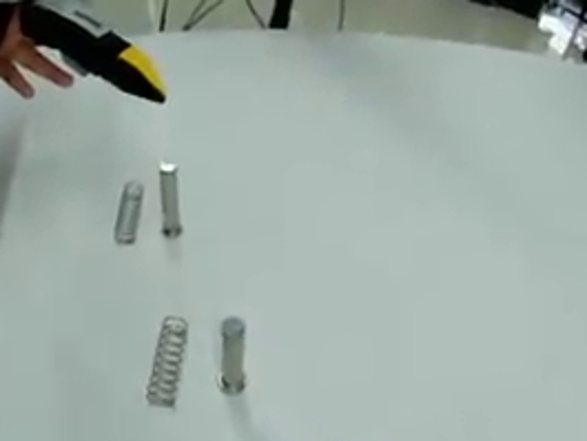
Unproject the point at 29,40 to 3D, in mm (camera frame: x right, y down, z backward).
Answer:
(-207, -145, -309)

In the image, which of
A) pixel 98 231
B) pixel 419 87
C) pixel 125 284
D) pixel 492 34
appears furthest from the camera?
pixel 492 34

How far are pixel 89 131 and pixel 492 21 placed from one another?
4.439 meters

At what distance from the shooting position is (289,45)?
63.2 cm

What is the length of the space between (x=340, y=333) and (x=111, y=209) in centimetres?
19.7

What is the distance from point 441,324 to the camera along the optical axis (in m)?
0.302

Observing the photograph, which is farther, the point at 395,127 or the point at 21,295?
the point at 395,127

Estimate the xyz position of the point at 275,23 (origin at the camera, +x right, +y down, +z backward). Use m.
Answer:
(-0.038, -0.395, -0.882)

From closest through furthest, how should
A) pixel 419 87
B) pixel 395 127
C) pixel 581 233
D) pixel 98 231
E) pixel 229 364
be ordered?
pixel 229 364, pixel 98 231, pixel 581 233, pixel 395 127, pixel 419 87

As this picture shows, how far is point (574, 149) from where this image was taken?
0.545 m

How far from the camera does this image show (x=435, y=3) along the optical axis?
3896 millimetres

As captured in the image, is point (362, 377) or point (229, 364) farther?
point (362, 377)

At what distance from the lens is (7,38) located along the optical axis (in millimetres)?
295

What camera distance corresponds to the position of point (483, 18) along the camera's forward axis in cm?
388.5

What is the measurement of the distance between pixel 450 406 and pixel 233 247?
18.2 cm

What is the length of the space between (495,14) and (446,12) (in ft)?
2.667

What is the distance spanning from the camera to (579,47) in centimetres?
402.1

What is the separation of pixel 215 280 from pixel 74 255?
105 millimetres

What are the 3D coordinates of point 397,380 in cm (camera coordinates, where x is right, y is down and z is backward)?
(6.3, 9.6, -26.7)

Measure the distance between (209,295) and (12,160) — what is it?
0.806ft

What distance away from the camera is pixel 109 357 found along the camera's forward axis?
0.252 meters

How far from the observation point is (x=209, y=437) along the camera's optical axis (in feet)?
0.742

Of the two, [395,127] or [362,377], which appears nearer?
[362,377]
